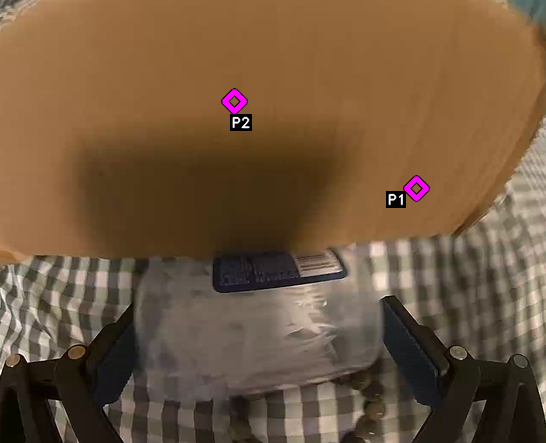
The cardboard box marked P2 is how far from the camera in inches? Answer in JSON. {"value_in": 2.4}
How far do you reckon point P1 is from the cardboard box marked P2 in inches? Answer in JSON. {"value_in": 2.9}
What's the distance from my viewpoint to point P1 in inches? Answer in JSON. {"value_in": 3.6}
